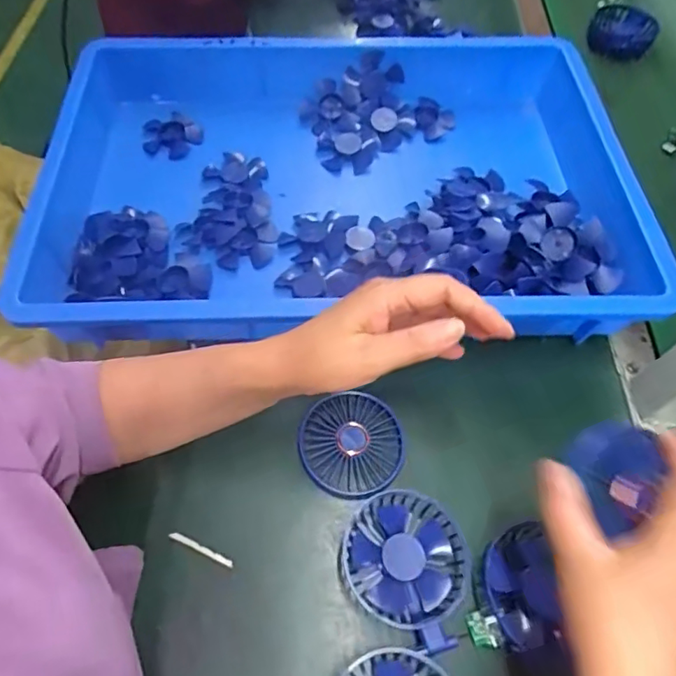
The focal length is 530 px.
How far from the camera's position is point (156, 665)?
37.1 centimetres

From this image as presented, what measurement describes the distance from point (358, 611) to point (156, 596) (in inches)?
5.78

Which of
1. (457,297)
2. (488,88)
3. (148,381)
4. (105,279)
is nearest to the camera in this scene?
(457,297)

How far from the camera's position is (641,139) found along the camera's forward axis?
76.2 cm

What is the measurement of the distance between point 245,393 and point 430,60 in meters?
0.47

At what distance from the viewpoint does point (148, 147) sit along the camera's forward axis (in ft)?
1.91

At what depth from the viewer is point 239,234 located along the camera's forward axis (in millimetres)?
522

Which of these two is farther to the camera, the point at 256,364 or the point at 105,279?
the point at 105,279

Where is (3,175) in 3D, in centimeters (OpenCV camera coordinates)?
(-56.6, -27.4, 84.8)

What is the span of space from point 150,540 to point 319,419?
161 mm

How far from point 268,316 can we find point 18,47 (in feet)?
5.28

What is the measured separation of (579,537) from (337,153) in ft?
1.47

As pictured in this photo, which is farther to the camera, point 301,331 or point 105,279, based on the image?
point 105,279

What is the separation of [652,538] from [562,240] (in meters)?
0.28

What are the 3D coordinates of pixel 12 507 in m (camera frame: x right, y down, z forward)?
(-0.157, 0.081, 0.253)

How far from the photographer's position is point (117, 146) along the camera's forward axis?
23.09 inches

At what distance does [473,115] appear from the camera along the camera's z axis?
0.63 m

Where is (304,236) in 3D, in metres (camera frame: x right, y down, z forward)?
(-0.034, -0.104, 0.532)

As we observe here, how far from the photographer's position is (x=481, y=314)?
1.078ft

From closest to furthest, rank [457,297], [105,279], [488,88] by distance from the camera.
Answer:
[457,297]
[105,279]
[488,88]

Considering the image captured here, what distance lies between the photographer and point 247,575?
1.335ft

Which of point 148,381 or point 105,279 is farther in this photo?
point 105,279

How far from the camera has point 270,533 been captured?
421 mm
